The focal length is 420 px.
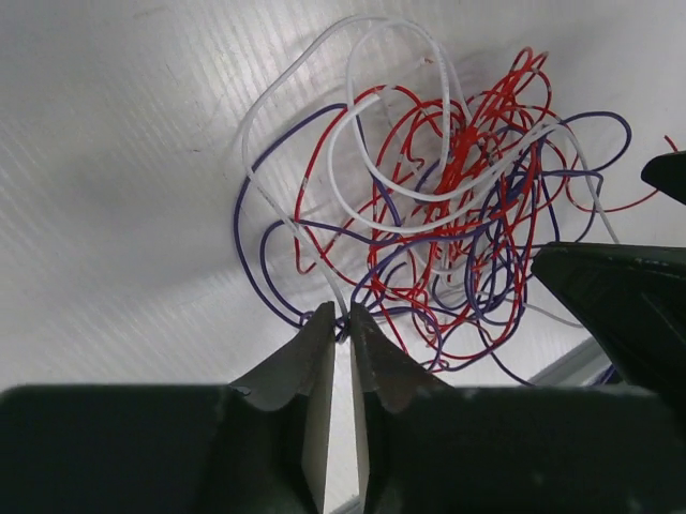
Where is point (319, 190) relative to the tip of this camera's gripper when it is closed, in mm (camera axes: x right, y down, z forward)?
(-9, -48, 25)

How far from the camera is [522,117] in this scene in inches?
7.37

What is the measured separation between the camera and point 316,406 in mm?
81

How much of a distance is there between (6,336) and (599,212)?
0.960 ft

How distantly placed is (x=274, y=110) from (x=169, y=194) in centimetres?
4.9

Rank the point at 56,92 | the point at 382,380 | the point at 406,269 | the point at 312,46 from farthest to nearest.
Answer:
the point at 406,269 > the point at 312,46 > the point at 56,92 > the point at 382,380

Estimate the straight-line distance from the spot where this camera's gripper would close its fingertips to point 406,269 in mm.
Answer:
67

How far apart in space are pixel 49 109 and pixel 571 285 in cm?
17.4

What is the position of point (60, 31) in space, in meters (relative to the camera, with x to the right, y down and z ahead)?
(-0.085, -0.069, 0.124)

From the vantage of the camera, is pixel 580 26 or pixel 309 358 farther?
pixel 580 26

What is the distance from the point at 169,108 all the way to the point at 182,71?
13 mm

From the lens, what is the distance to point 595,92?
0.211 meters

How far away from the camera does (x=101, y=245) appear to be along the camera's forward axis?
5.93 inches

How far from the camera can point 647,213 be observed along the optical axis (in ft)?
0.878

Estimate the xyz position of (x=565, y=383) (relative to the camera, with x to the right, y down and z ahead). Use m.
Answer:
(0.164, 0.090, 0.311)

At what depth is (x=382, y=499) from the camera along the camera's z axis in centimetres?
6.2

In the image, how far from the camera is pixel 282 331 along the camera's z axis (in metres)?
0.195

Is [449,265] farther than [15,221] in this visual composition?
Yes

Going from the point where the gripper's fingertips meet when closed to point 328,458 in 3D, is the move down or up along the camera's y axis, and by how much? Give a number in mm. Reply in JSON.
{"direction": "down", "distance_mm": 95}

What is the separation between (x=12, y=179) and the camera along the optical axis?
5.23 inches

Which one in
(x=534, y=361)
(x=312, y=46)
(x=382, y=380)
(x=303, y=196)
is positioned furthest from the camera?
(x=534, y=361)

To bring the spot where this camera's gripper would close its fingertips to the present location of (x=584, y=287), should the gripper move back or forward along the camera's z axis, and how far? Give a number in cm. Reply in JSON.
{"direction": "back", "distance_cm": 2.0}

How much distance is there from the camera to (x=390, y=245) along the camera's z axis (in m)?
0.194

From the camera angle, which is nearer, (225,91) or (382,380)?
(382,380)

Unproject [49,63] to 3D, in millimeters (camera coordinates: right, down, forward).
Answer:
(-89, -60, 125)

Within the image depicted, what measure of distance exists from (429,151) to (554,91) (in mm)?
73
